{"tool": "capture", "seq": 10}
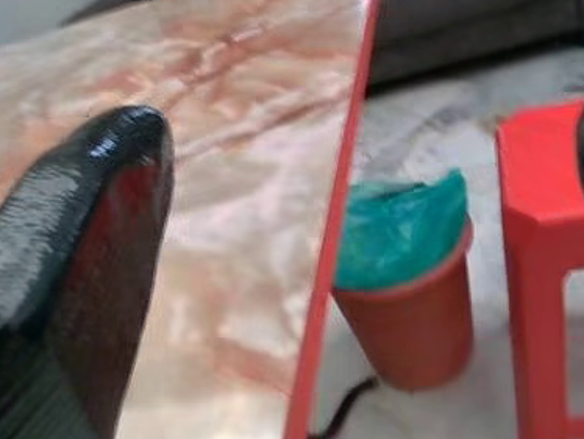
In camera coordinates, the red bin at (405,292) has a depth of 89.4 cm.
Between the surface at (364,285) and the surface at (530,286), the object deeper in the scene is the surface at (364,285).
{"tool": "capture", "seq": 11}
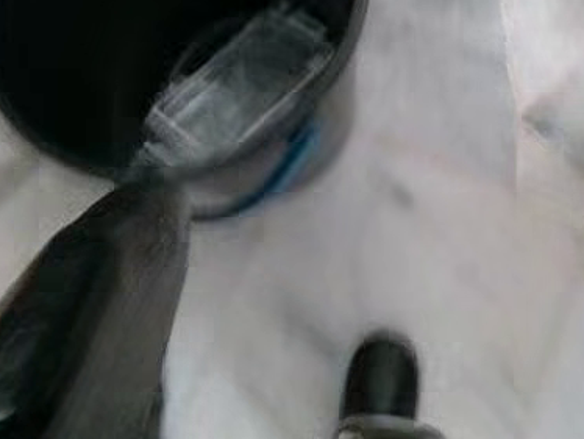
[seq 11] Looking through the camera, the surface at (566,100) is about 62.7 cm away.
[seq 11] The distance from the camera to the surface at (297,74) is 64.3 cm.
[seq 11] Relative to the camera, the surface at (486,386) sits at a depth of 62.2 cm.
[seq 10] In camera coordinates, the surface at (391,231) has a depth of 89.9 cm.
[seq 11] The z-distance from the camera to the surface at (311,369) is 65.5 cm.
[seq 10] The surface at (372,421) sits 104.8 cm from the camera.
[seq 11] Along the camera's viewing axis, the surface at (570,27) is 63.0 cm out.
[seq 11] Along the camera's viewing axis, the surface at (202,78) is 66.3 cm out.
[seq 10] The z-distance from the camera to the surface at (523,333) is 74.4 cm.
